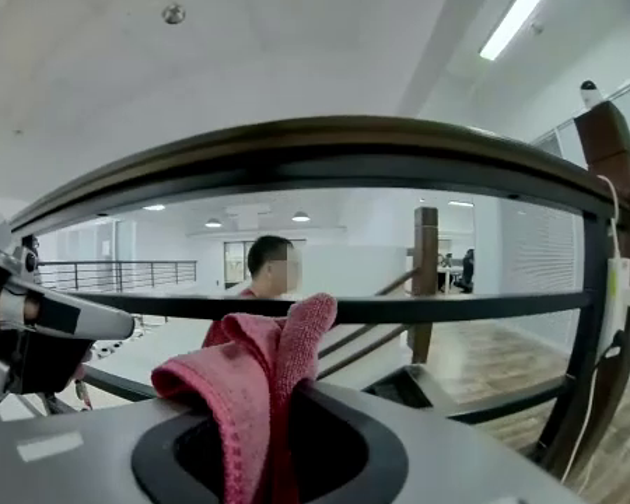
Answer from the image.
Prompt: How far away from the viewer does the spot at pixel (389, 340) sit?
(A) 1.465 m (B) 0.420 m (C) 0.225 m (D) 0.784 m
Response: (A)

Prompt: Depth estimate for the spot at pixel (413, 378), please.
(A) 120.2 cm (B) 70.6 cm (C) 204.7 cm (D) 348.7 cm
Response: (A)

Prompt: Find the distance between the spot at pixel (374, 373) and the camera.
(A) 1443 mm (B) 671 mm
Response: (A)

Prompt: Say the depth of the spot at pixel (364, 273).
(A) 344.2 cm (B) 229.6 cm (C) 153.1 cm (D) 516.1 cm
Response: (C)

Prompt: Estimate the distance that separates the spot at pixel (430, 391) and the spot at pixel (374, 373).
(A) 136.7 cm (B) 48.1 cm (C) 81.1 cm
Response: (B)

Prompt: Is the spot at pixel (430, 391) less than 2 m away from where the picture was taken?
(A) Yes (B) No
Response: (A)

